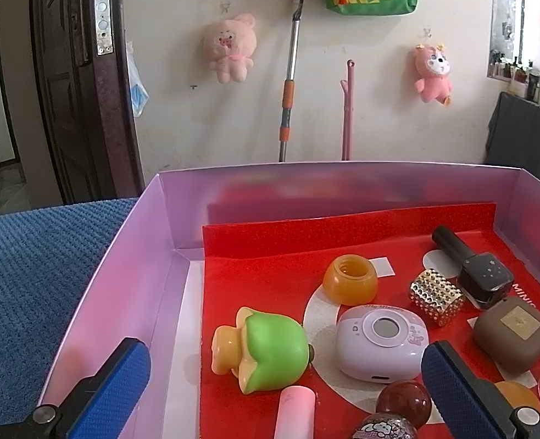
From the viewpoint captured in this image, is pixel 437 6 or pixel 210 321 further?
pixel 437 6

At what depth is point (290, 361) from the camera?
0.15 metres

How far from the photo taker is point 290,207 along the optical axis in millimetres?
250

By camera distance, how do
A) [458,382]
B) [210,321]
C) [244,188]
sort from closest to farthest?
[458,382] < [210,321] < [244,188]

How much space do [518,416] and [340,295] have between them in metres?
0.15

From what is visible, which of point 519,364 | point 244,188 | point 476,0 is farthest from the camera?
point 476,0

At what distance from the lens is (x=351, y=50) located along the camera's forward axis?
110.7cm

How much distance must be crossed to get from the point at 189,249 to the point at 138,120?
43.52 inches

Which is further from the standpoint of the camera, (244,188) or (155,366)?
(244,188)

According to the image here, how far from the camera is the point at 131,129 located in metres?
0.60

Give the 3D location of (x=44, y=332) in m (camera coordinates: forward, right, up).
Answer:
(0.189, -0.159, -0.075)

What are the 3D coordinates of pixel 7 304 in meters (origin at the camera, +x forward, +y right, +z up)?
(0.210, -0.217, -0.064)

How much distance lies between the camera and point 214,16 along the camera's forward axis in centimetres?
102.5

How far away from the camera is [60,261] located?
0.26 metres

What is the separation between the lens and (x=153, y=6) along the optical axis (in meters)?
0.98

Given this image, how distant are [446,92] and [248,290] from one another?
1.26m

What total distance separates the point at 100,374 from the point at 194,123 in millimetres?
1224

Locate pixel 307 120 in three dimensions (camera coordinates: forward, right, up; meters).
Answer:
(1.231, 0.137, 0.374)

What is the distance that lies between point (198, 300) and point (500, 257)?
24.1 centimetres

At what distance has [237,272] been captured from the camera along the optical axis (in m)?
0.24

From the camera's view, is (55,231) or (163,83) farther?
(163,83)

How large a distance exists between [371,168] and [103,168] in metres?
0.58

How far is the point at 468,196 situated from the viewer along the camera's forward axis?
25.5 centimetres
